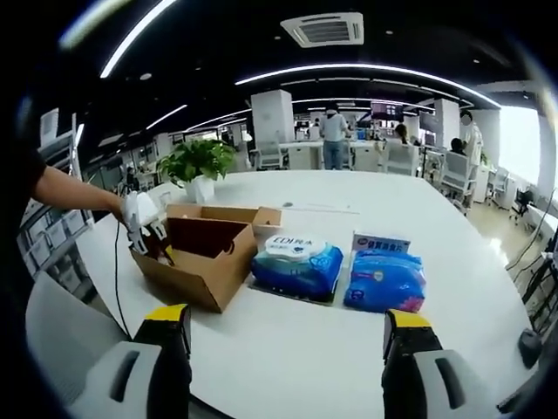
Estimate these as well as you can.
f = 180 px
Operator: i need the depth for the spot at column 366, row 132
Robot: ~446.4 centimeters.
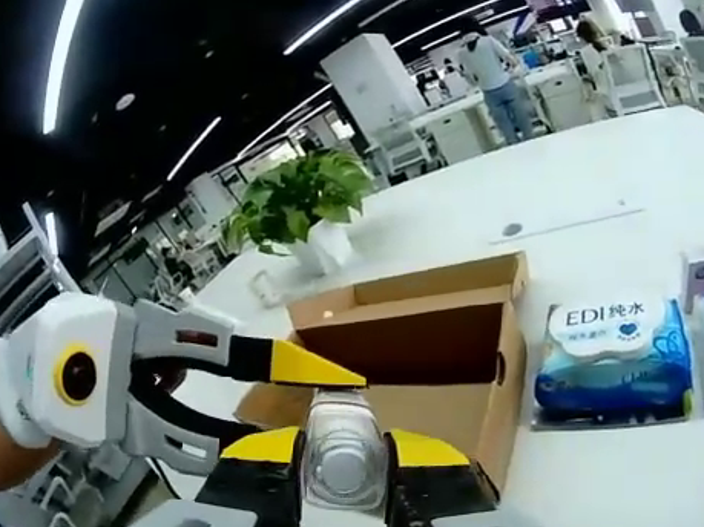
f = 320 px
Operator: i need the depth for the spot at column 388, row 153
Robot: ~338.6 centimeters.
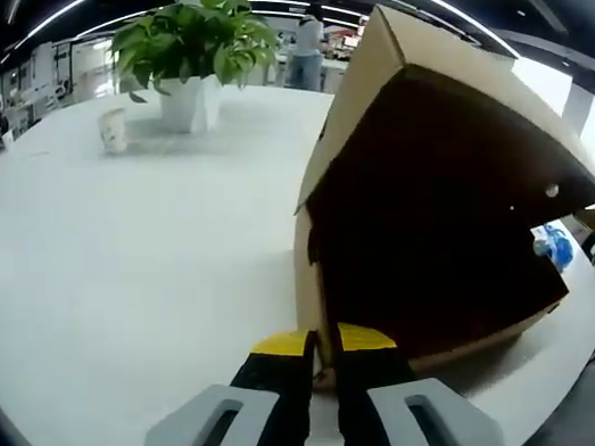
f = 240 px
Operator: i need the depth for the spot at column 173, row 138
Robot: ~44.3 centimeters.
